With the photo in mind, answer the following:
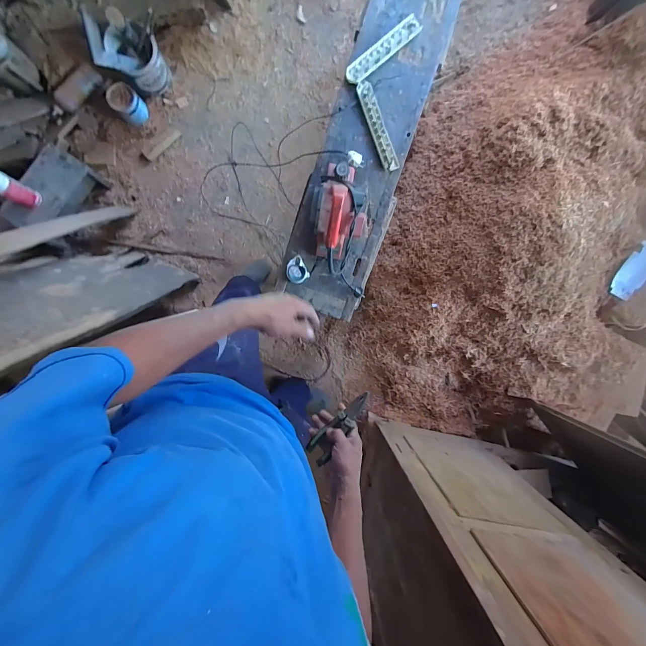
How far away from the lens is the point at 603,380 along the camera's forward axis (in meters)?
1.20

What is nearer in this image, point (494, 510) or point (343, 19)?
point (494, 510)

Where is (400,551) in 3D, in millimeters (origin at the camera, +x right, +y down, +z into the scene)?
(215, 634, 847)

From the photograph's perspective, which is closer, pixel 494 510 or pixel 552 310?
pixel 494 510

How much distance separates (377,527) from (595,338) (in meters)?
1.10

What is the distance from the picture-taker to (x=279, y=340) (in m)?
1.44

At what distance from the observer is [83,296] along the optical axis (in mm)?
982

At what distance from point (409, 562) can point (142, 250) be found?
1585mm

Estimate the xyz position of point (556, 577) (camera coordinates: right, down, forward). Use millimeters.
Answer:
(472, 516, 618)

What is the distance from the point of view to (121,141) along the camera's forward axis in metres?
1.41

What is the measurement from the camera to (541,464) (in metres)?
1.32

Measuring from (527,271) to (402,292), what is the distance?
44.9 centimetres

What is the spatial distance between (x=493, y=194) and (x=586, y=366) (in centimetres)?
76.1

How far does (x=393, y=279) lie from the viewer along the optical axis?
1.32 metres

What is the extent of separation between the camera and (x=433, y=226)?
4.046 feet

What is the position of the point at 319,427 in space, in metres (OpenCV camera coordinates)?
(-0.007, 0.220, 0.640)

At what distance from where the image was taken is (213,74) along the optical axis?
1.40 metres

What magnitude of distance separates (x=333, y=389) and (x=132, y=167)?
139.9 cm

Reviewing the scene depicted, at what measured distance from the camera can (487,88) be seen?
4.254ft

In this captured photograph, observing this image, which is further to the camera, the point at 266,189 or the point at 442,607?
the point at 266,189

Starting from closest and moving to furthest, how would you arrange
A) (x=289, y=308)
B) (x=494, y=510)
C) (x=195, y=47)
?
(x=289, y=308) < (x=494, y=510) < (x=195, y=47)

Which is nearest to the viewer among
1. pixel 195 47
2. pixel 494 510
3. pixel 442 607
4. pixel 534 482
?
pixel 442 607

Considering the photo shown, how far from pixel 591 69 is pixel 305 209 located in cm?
128.2
